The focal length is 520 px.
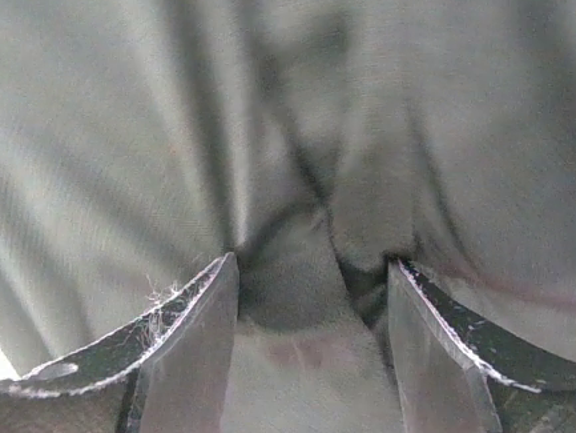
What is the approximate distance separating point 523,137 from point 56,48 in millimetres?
129

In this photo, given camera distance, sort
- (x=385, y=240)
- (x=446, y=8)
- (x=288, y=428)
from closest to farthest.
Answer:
1. (x=446, y=8)
2. (x=385, y=240)
3. (x=288, y=428)

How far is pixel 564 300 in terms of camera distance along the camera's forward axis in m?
0.151

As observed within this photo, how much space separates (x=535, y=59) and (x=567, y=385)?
0.098 meters

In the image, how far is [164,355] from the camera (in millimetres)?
84

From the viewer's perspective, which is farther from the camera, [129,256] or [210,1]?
[129,256]

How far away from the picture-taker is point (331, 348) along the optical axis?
16.5 centimetres

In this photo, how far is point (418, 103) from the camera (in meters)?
0.137

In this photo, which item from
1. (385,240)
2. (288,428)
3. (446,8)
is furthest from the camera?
(288,428)

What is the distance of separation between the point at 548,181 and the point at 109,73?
12.4 centimetres

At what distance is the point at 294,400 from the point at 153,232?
72mm

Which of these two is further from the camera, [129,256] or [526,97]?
[129,256]

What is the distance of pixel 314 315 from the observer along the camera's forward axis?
16.1 cm

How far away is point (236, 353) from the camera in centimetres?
16.8

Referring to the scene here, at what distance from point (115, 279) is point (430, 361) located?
0.107m

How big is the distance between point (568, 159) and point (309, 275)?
8.0cm

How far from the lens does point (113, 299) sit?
167mm

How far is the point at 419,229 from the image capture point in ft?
0.489

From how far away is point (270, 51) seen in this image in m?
0.137

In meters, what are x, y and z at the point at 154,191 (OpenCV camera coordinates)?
(-0.039, -0.007, 0.154)

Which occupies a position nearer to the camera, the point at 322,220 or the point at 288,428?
the point at 322,220

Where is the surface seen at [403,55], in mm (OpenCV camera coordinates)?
(30, -42, 133)

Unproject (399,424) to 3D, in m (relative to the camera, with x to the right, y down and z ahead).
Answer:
(0.037, 0.068, 0.171)
